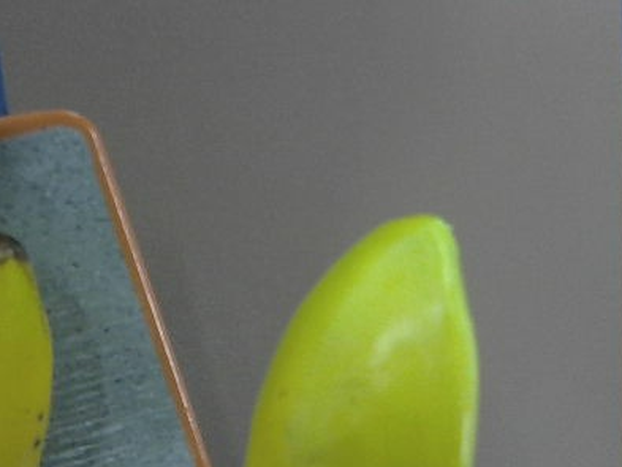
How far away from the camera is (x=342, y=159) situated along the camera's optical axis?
0.994 ft

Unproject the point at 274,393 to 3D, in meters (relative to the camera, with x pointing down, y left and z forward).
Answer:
(0.030, 0.007, 0.138)

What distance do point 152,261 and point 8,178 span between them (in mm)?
96

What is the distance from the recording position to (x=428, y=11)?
33.4 centimetres

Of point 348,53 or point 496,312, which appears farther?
point 496,312

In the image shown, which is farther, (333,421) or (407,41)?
(407,41)

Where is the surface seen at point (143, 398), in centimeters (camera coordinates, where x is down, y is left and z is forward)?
(4.1, 4.1, 17.9)

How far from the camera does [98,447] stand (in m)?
0.175

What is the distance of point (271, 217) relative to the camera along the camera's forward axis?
278 mm

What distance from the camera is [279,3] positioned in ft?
0.895

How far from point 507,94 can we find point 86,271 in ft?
0.909

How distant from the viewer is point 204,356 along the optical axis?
0.261 metres

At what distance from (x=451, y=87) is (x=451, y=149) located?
0.029m

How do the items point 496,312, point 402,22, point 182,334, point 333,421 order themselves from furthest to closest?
point 496,312 > point 402,22 > point 182,334 > point 333,421

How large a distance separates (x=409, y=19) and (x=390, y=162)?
6.3 centimetres

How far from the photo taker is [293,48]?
0.279m

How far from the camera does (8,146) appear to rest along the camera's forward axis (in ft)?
0.485

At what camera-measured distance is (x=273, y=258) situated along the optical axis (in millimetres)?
280

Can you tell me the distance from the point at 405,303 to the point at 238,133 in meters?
0.138

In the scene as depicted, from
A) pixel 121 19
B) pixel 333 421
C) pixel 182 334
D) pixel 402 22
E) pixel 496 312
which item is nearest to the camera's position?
pixel 333 421

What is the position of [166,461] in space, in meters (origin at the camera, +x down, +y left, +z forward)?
(0.058, 0.037, 0.186)

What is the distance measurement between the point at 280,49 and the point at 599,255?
28.2 centimetres

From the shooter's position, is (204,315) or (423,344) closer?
(423,344)
